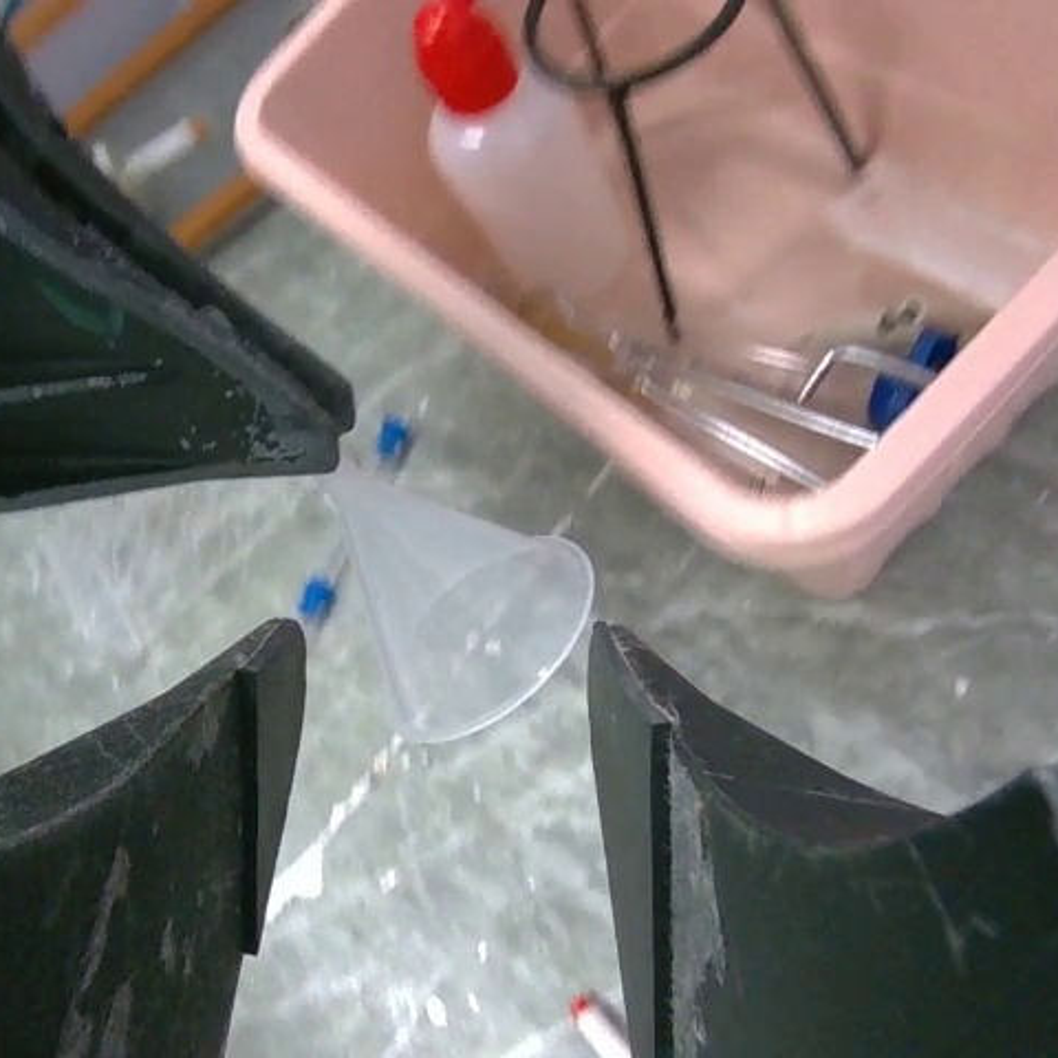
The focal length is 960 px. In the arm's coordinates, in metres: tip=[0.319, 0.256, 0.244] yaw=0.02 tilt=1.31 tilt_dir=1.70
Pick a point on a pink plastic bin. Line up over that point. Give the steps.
Pink plastic bin: pixel (1052, 120)
Going straight down, the gripper lands at: (722, 816)
Error right in the image: about 0.146 m
Error up in the image: about 0.216 m
Image right, in the arm's axes = (cos(yaw), sin(yaw)) = (cos(0.02), sin(0.02)) = (1.000, 0.020)
Image up, in the arm's axes = (-sin(yaw), cos(yaw)) = (-0.020, 1.000)
Move = error right * image right + error up * image up = 0.146 * (1.000, 0.020) + 0.216 * (-0.020, 1.000) = (0.142, 0.219) m
New position = tip + move = (0.319, 0.256) + (0.142, 0.219) = (0.461, 0.475) m
Distance to move = sqrt(0.142^2 + 0.219^2) = 0.261 m
Lined up before moving (within 0.02 m)? 0.261 >= 0.02, so no
